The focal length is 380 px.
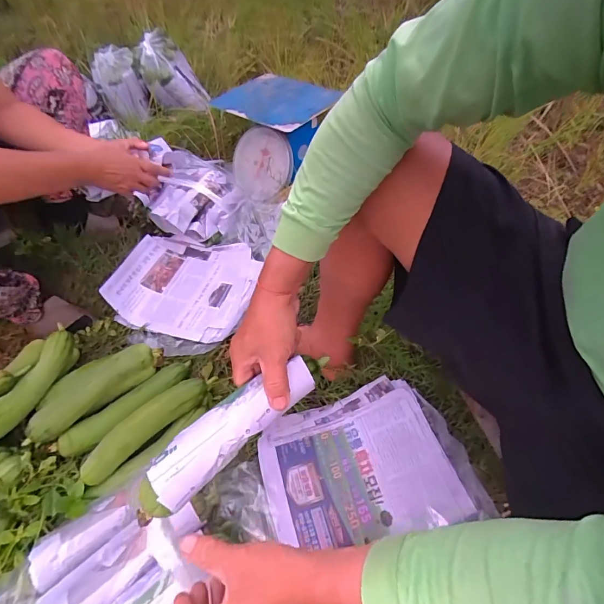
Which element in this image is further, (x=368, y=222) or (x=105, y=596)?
(x=105, y=596)

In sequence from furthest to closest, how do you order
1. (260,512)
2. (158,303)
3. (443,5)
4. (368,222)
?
1. (158,303)
2. (260,512)
3. (368,222)
4. (443,5)

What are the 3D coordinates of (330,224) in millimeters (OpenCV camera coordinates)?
(30, -85, 398)

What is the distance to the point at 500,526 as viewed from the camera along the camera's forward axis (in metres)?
0.311

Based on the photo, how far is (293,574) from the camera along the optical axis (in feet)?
1.176

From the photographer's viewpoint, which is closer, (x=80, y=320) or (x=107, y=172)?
(x=107, y=172)

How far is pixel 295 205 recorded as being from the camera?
0.394 m

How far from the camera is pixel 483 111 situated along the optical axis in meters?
0.289

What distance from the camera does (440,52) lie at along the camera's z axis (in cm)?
27.2

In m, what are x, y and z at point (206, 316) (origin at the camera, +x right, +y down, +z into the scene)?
(-0.207, 0.028, 0.822)

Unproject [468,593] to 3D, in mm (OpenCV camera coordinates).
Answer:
(123, 214, 292)

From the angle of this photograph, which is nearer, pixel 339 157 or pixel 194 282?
pixel 339 157

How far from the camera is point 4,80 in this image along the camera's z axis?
799 millimetres

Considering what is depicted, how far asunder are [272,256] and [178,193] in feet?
2.136

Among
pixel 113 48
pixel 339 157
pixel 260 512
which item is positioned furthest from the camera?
pixel 113 48

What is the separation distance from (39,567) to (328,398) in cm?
46.8

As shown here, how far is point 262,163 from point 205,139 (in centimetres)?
29.7

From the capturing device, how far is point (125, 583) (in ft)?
1.663

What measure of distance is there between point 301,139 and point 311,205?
722 millimetres

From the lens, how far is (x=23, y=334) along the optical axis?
2.816 ft

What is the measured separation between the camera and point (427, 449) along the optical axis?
0.636 m

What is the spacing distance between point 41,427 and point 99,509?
17.2 centimetres

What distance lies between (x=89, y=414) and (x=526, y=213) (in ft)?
2.499
